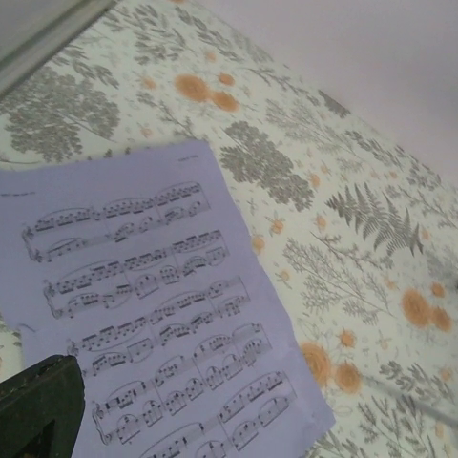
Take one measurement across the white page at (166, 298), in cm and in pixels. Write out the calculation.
True size ≈ 20.6 cm
Opposite edges: (25, 363), (255, 257)
Size in pixels = √((255 - 25)² + (363 - 257)²) = 253 px
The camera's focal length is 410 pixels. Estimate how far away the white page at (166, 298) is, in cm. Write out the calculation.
Distance = focal length × true size / size in pixels = 410 × 20.6 / 253 = 33.4 cm
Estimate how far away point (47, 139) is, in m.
0.353
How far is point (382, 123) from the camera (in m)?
0.615
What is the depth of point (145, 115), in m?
0.418
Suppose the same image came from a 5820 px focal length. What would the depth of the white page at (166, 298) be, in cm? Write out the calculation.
Distance = focal length × true size / size in pixels = 5820 × 20.6 / 253 = 473.9 cm
